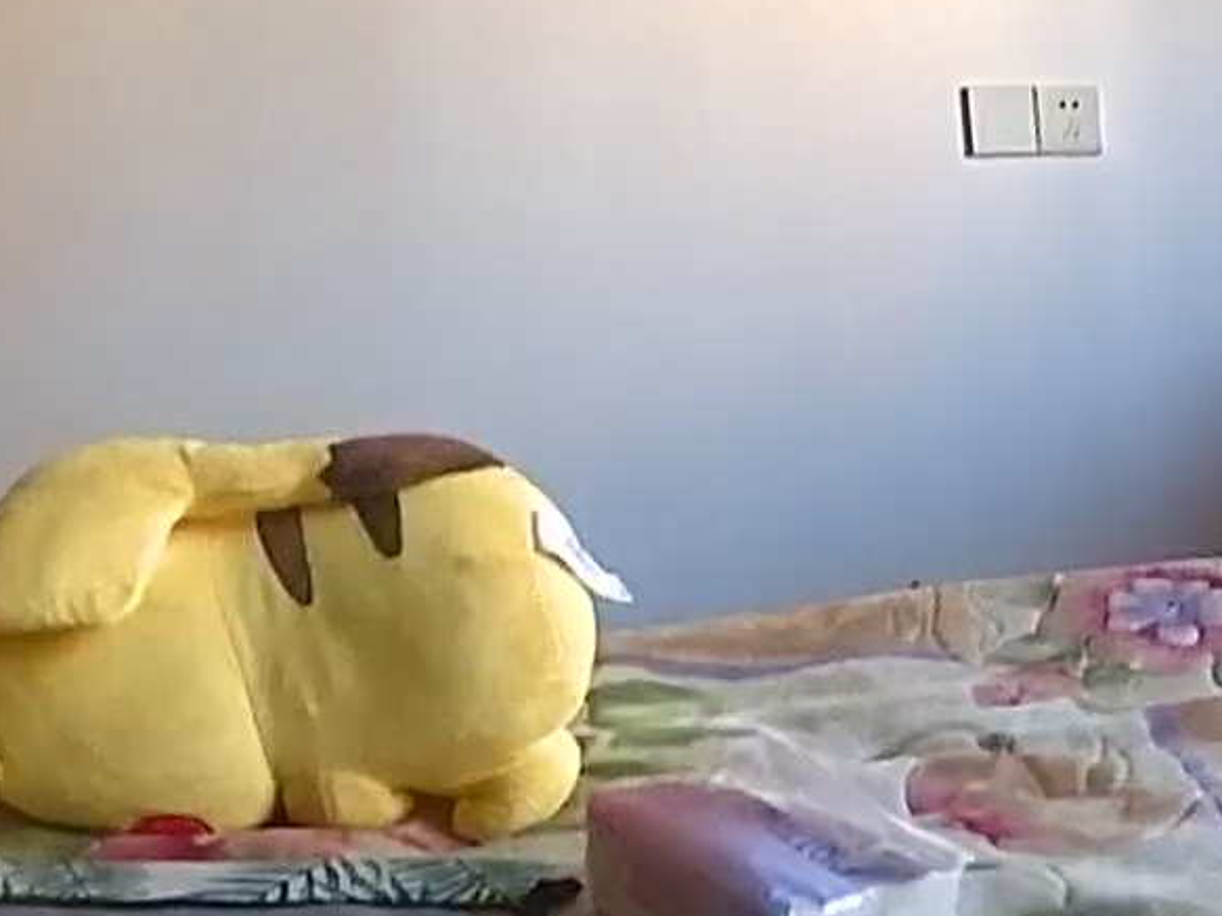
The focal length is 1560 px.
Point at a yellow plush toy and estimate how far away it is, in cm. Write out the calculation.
Location: (336, 631)
Opposite edges: (177, 440), (191, 815)
Apparent size = √((191 − 177)² + (815 − 440)²) = 375 px
Real size ≈ 21.4 cm
Distance = focal length × real size ÷ apparent size = 1560 × 21.4 ÷ 375 = 89.0 cm
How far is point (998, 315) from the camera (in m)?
1.738
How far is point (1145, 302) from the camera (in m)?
1.705
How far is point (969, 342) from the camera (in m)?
1.750
